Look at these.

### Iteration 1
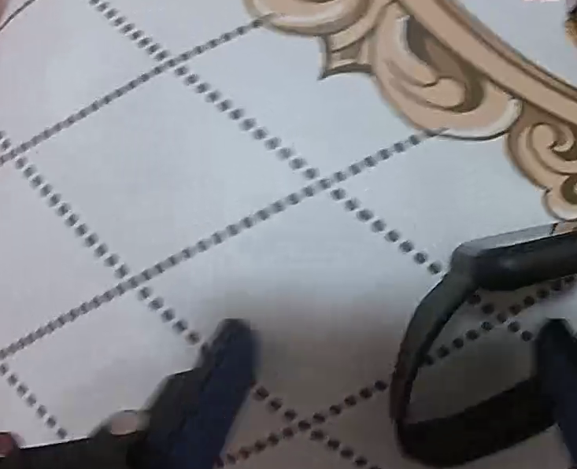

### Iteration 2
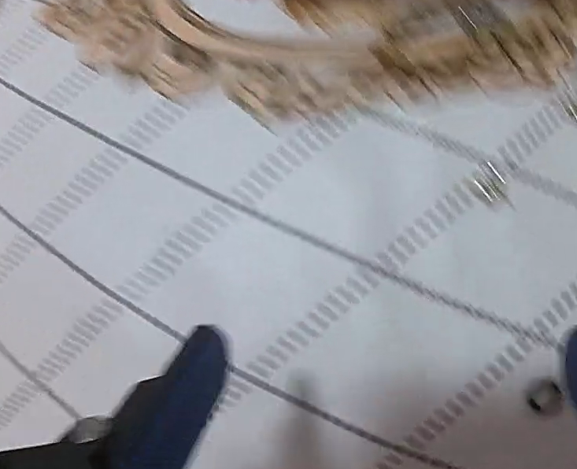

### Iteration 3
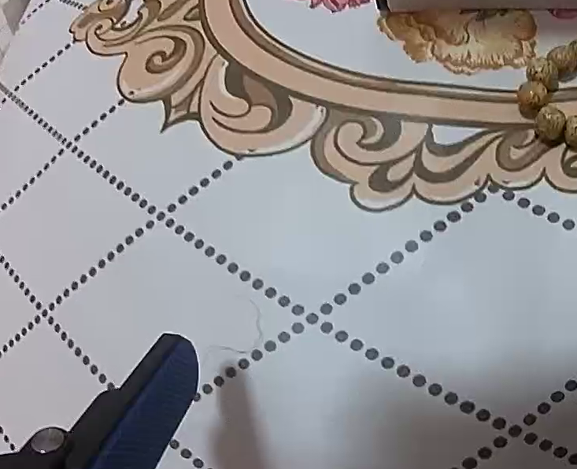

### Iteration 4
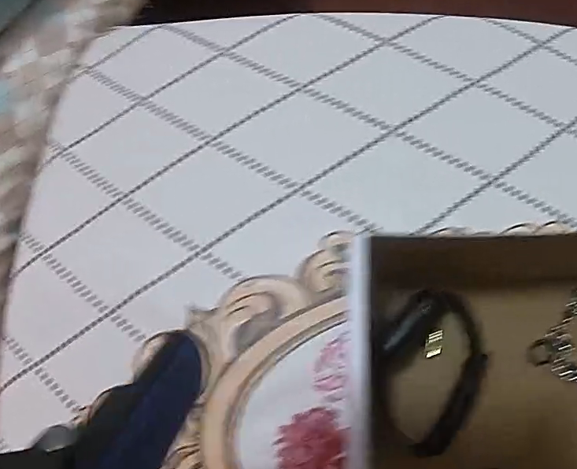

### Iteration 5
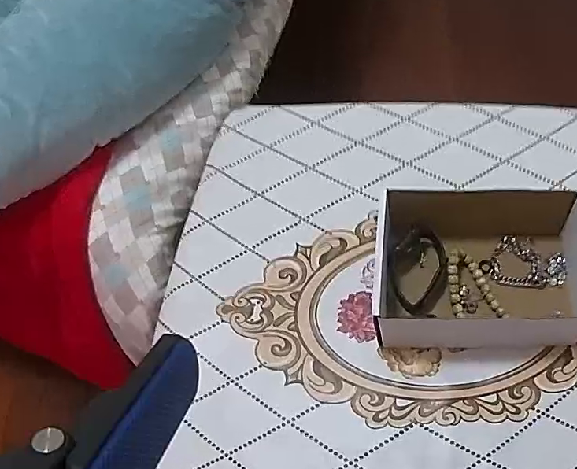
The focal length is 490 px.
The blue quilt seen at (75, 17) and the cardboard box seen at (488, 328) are 55.9 cm apart.
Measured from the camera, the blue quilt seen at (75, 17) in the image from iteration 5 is 50.8 cm away.
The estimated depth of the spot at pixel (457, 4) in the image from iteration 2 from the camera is 19.1 cm.
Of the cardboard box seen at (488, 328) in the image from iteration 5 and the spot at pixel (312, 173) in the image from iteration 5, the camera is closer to the cardboard box seen at (488, 328) in the image from iteration 5.
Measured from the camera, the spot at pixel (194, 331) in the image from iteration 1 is 13.3 cm away.
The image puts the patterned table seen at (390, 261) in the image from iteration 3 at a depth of 13.0 cm.
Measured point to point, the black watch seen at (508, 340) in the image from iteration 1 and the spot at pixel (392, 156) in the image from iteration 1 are 6.2 cm apart.
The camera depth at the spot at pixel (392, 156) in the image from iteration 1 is 13.3 cm.
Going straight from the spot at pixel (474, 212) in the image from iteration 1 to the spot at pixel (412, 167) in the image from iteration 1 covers 2.2 cm.
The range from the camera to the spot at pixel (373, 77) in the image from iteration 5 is 124.0 cm.
